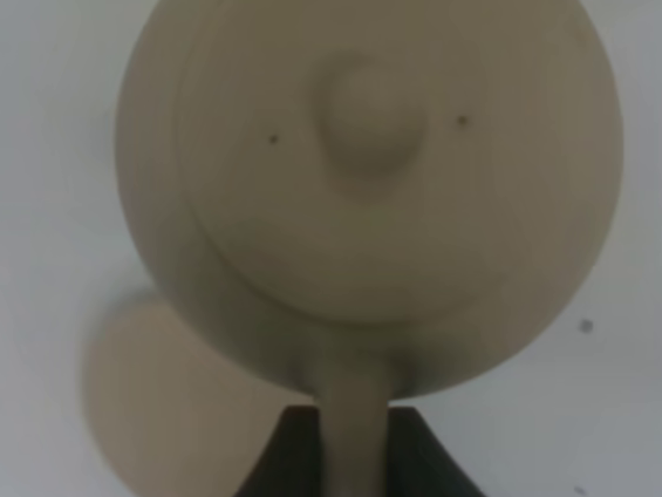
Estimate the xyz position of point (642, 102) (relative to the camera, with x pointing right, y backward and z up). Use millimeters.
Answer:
(83, -191, 39)

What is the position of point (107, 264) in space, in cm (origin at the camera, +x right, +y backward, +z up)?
(-8.9, -28.5, -0.6)

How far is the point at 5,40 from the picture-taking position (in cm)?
24.9

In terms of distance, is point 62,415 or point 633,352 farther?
point 62,415

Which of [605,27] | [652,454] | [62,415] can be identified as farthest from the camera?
[62,415]

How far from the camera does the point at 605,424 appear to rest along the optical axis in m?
0.241

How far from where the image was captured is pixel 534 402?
0.247 m

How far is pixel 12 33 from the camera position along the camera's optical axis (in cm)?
24.7

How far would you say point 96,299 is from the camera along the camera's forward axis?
29.5 centimetres

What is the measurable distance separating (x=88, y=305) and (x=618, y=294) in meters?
0.205

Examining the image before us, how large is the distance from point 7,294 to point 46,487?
9.2 centimetres

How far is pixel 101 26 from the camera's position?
0.771 feet

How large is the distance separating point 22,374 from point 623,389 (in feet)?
0.779

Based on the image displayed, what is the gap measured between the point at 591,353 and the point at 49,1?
0.690ft

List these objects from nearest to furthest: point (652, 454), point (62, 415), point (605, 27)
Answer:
point (605, 27) < point (652, 454) < point (62, 415)

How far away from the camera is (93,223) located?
0.911 ft

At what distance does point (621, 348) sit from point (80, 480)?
23.4 centimetres

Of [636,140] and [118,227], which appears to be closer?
[636,140]

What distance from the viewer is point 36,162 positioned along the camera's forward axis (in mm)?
271

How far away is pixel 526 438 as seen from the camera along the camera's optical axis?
0.838 feet

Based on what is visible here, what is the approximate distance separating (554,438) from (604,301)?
0.195 feet

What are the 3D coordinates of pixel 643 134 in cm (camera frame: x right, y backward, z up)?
(8.4, -19.4, 3.1)

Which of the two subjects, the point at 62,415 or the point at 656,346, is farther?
the point at 62,415
